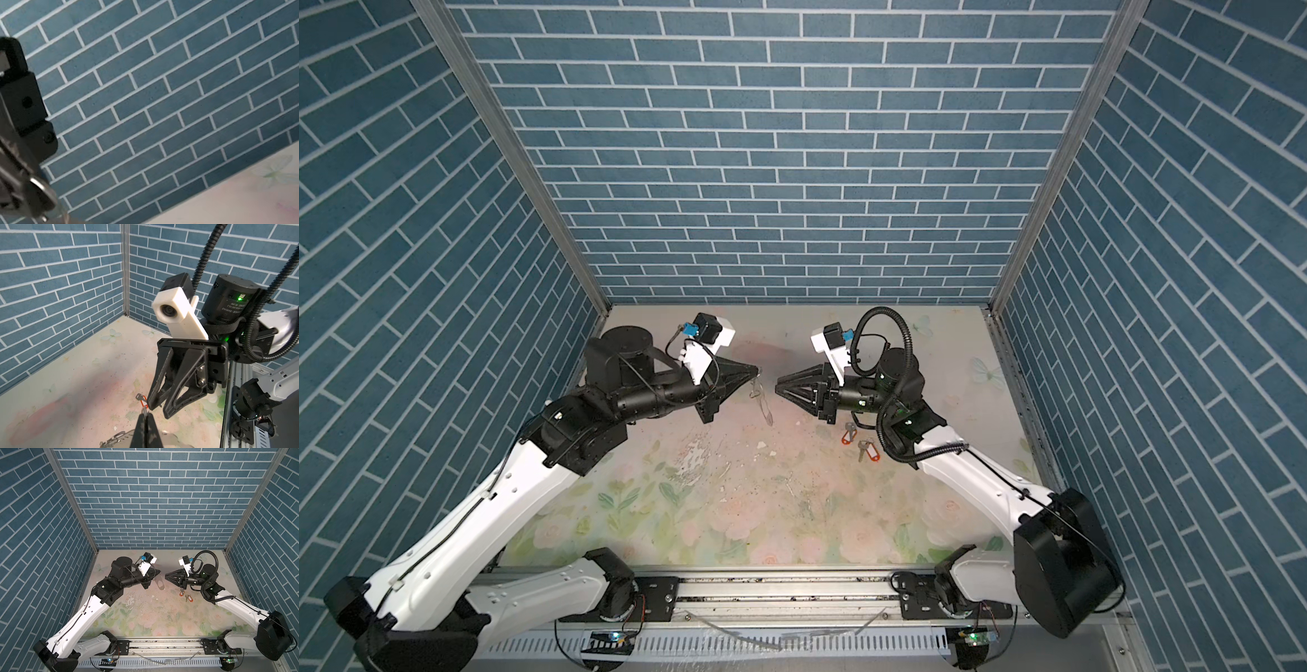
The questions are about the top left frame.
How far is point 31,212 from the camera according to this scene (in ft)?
0.301

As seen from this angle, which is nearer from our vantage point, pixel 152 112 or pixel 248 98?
pixel 152 112

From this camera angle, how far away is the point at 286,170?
0.673 metres

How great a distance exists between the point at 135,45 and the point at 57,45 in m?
0.161

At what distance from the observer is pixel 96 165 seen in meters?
0.702

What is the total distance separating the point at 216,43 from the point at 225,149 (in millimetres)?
226

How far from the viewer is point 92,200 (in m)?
0.714

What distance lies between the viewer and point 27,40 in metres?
0.620

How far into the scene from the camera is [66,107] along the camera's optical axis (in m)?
0.663

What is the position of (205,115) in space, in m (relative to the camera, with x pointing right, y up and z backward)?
(0.120, -0.015, -0.749)

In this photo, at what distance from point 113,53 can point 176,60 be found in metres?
0.136

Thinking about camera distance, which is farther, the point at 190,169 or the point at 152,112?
the point at 190,169

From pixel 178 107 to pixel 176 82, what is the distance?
0.171 ft

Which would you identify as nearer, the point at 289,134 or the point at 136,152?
the point at 136,152

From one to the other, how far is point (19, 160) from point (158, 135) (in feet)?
2.095

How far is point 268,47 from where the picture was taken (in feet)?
2.484

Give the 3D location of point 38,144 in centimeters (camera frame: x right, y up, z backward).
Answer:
(-6.0, -1.7, -16.0)

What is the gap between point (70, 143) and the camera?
0.677m

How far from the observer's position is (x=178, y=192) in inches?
30.22

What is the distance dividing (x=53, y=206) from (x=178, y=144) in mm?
662

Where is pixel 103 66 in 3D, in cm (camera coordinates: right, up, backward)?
(-9.9, 8.4, -67.0)
